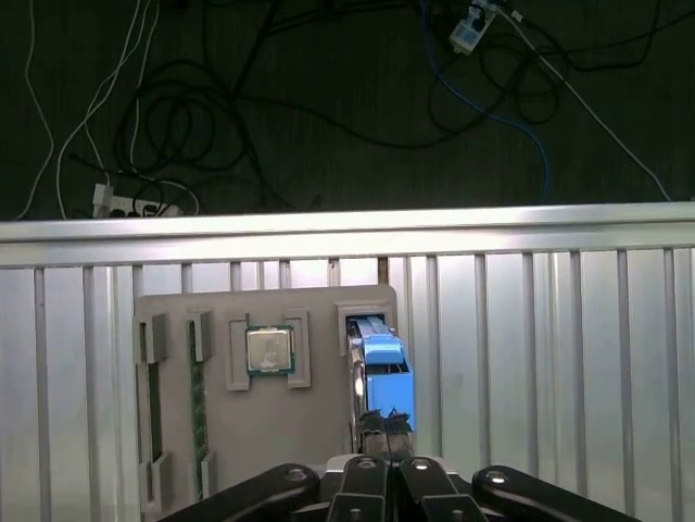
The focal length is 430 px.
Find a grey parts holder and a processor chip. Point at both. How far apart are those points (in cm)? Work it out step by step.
Grey parts holder: at (215, 423), depth ≈ 33.4 cm
Processor chip: at (268, 343), depth ≈ 32.3 cm
Gap in the image plane ≈ 7.9 cm
Depth gap = 33.4 - 32.3 = 1.1 cm
Straight-line distance = √(gap in the image plane² + depth gap²) = √(7.9² + 1.1²) = 8.0 cm
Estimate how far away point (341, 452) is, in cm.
33.6
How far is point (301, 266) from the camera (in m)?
0.343
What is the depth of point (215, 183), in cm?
114.5
